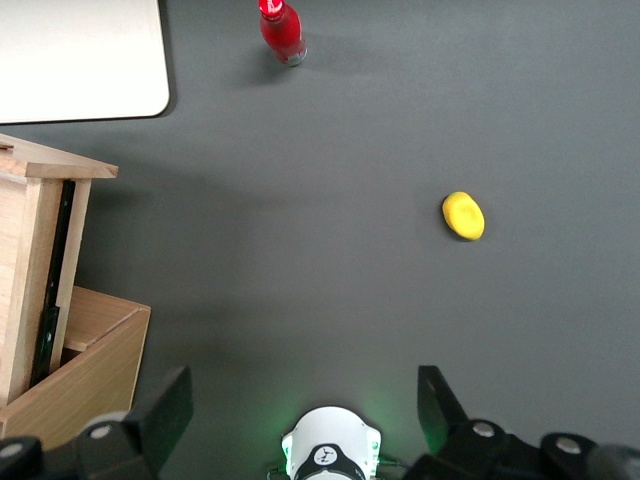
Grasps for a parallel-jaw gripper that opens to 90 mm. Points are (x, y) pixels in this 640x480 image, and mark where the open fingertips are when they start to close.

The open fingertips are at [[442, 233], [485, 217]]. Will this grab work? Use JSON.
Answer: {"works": true}

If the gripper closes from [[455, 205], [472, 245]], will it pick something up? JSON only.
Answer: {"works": false, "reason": "finger_hits_object"}

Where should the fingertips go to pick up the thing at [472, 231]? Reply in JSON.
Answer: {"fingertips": [[441, 226], [479, 205]]}

